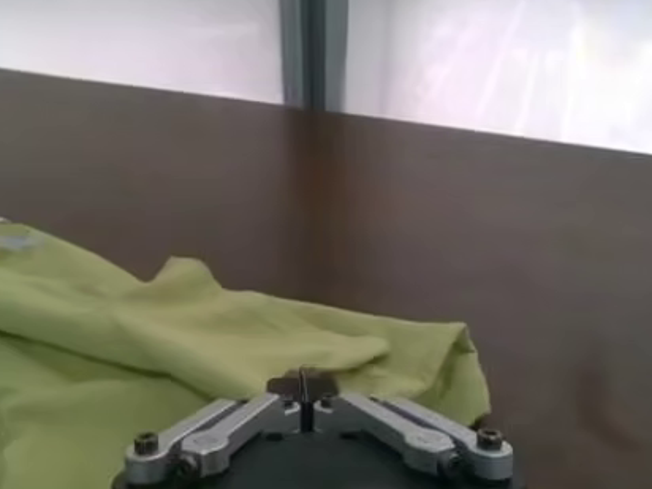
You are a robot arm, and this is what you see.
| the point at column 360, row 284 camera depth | 431 mm |
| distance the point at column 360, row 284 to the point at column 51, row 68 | 792 mm |
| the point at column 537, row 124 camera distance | 740 mm |
